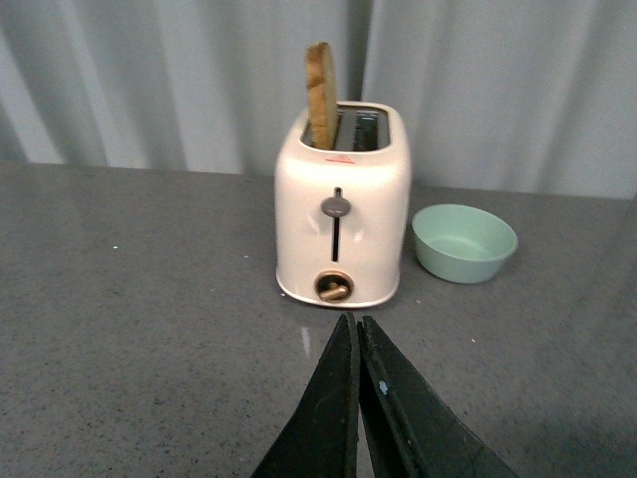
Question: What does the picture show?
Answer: A cream toaster with a slice of bread sticking out of it stands on a dark speckled surface beside a mint green bowl, with a pale curtain behind and dark gripper jaws in front.

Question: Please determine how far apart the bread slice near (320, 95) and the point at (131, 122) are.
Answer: 43.4 centimetres

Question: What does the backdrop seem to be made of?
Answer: Fabric, like a curtain.

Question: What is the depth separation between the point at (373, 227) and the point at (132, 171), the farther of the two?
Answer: 35.8 centimetres

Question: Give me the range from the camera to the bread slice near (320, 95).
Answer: 36.6 centimetres

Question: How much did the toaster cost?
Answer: Can't tell from the photo.

